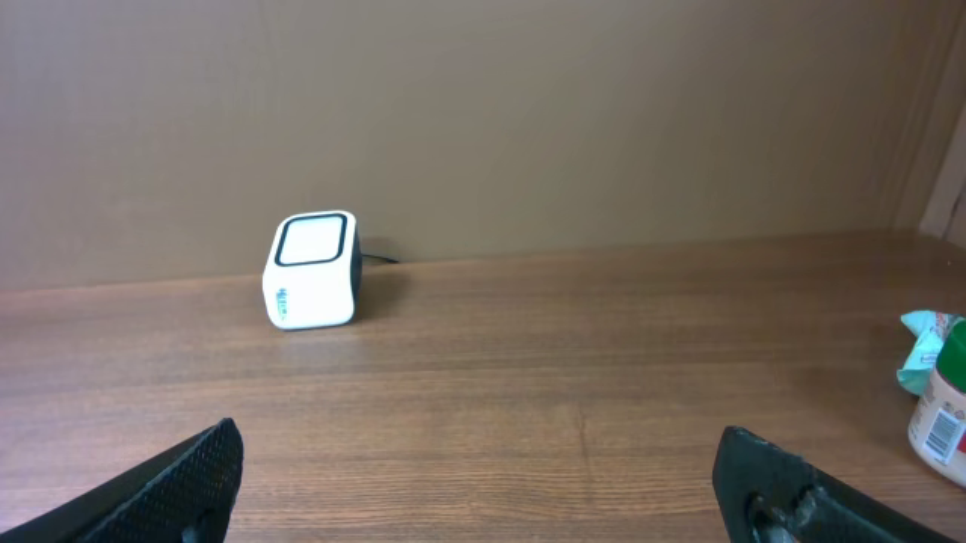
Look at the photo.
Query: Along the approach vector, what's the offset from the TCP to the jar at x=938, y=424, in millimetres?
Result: Roughly 158 millimetres
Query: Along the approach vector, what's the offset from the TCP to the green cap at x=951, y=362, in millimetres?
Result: Roughly 167 millimetres
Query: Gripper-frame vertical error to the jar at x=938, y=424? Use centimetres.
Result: Down by 13.5 centimetres
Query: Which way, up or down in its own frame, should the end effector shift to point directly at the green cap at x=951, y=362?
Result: Down
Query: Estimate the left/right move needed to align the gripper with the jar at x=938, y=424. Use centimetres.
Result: Right by 27.6 centimetres
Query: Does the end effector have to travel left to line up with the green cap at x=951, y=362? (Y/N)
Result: N
